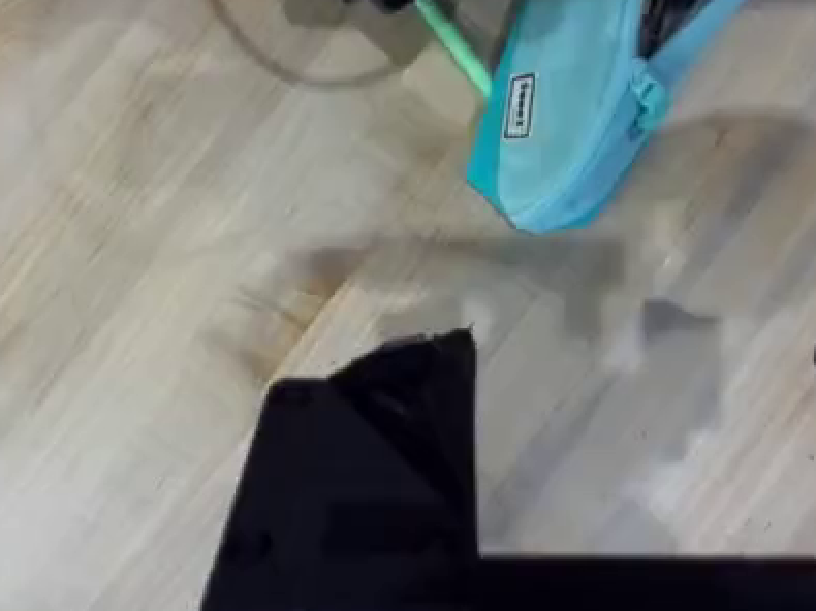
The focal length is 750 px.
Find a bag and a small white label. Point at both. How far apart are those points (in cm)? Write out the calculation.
Bag: at (581, 91), depth ≈ 34.9 cm
Small white label: at (521, 87), depth ≈ 38.3 cm
Difference in the image plane ≈ 2.8 cm
Depth difference = 38.3 − 34.9 = 3.4 cm
Straight-line distance = √(difference in the image plane² + depth difference²) = √(2.8² + 3.4²) = 4.4 cm
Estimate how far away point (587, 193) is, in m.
0.377
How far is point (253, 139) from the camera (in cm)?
42.3
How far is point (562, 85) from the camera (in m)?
0.360
